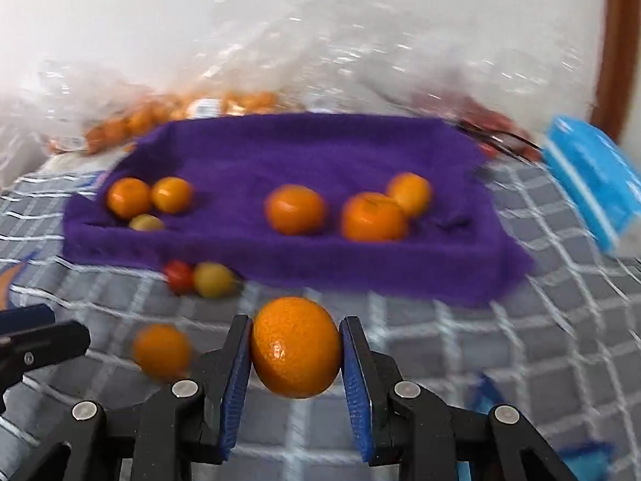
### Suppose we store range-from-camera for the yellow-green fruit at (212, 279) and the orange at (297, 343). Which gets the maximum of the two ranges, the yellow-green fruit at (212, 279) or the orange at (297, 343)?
The yellow-green fruit

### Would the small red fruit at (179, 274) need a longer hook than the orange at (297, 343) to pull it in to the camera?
Yes

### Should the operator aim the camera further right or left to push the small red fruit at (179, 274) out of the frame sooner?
Right

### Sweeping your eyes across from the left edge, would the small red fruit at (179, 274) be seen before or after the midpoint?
Before

